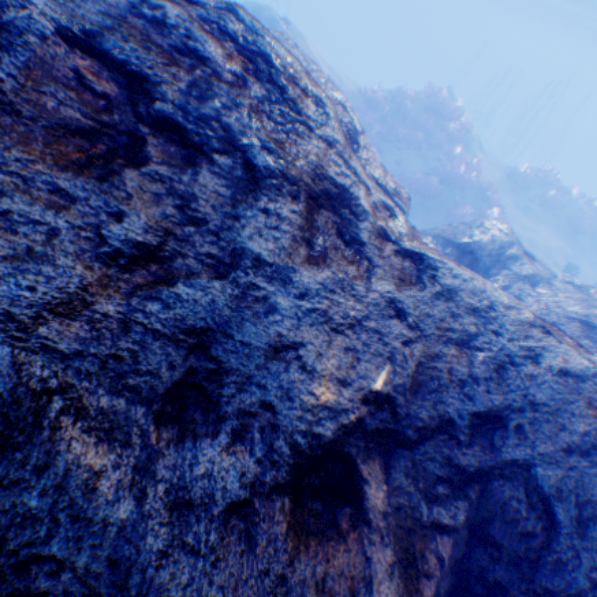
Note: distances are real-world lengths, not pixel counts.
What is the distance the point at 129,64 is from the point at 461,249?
801cm

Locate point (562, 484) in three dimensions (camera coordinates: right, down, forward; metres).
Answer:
(2.07, 1.49, 3.68)

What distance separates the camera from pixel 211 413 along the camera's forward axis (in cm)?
245

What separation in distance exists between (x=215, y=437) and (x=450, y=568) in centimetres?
223

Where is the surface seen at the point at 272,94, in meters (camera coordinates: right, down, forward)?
(-0.22, -1.54, 3.38)

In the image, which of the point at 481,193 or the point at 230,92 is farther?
the point at 481,193

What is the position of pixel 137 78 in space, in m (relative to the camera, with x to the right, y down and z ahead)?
(-1.03, -1.39, 2.72)

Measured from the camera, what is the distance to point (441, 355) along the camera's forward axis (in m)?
3.74

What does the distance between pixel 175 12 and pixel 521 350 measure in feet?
13.0

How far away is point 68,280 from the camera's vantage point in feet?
6.57

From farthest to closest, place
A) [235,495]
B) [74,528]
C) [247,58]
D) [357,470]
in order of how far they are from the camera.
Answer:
[247,58] > [357,470] > [235,495] > [74,528]

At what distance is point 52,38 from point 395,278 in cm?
288

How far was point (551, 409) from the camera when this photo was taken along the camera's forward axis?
400 centimetres

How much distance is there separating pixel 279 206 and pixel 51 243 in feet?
4.81

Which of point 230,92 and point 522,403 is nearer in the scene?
point 230,92

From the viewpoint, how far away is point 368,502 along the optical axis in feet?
9.61

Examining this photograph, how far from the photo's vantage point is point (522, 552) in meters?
3.57

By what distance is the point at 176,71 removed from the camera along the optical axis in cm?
289

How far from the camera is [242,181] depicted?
2.88 meters

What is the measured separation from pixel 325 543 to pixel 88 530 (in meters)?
1.38

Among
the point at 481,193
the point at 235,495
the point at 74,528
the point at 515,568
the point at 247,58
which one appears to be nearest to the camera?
the point at 74,528

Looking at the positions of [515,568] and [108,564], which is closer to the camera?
[108,564]

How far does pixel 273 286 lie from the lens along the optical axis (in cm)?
275
